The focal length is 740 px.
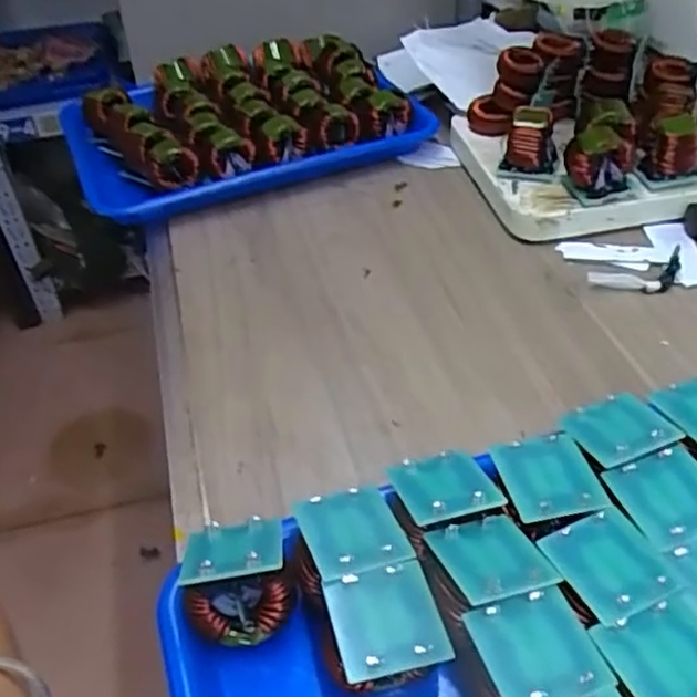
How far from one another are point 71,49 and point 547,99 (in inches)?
56.13

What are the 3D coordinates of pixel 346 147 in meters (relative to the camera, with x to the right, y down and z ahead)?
(-0.002, -0.189, 0.699)

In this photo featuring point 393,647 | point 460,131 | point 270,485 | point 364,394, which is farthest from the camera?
point 460,131

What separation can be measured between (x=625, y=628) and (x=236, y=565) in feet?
0.543

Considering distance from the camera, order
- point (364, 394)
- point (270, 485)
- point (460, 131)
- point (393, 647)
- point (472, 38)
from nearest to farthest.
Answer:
point (393, 647) < point (270, 485) < point (364, 394) < point (460, 131) < point (472, 38)

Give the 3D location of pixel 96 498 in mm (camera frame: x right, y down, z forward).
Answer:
(-482, 287, 1422)

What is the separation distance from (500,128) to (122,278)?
4.312 feet

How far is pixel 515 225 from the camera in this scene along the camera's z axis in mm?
612

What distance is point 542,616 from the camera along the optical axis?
31.2cm

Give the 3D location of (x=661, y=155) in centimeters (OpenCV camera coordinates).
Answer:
(24.6, -15.2, 58.4)

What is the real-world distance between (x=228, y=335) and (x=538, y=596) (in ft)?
0.976

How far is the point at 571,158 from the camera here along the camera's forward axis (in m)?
0.583

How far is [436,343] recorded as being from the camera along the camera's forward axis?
1.701ft

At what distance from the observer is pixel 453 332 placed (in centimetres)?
52.7

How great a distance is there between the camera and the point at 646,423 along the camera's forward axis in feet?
1.262

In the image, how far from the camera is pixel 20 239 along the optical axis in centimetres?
167.3

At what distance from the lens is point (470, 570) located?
0.326 meters

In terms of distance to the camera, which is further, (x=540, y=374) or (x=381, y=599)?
(x=540, y=374)

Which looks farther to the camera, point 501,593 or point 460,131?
point 460,131

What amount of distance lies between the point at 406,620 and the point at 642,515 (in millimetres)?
123

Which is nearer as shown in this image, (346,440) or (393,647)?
(393,647)

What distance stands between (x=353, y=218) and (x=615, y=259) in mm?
222

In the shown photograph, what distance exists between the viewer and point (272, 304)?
0.558 m
